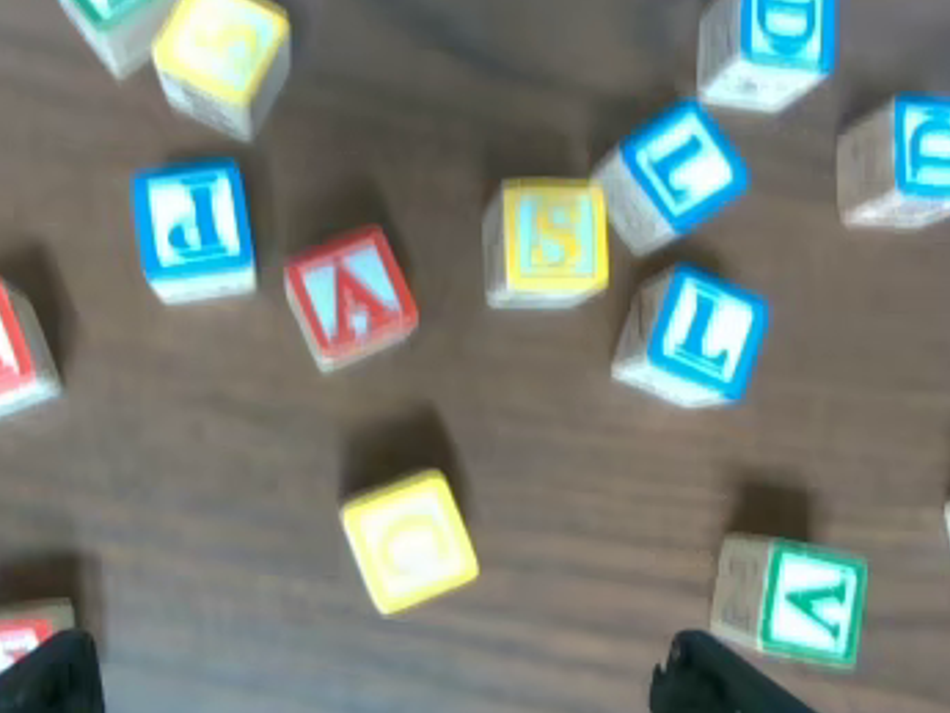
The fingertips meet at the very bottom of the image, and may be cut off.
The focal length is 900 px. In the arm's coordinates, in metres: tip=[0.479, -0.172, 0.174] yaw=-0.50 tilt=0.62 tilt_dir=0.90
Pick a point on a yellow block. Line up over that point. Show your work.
Yellow block: pixel (400, 518)
Going straight down, the gripper lands at: (297, 566)
Gap right in the image ≈ 0.026 m
Gap up in the image ≈ 0.014 m
Image right, in the arm's axes = (cos(yaw), sin(yaw)) = (cos(-0.50), sin(-0.50)) = (0.878, -0.479)
Image up, in the arm's axes = (-sin(yaw), cos(yaw)) = (0.479, 0.878)
Move = gap right × image right + gap up × image up = 0.026 × (0.878, -0.479) + 0.014 × (0.479, 0.878) = (0.030, 0.000) m
New position = tip + move = (0.479, -0.172) + (0.030, 0.000) = (0.509, -0.172) m
Distance to move = √(0.030² + 0.000²) = 0.030 m
Lined up to begin with (within 0.02 m)? 0.030 ≥ 0.02, so no
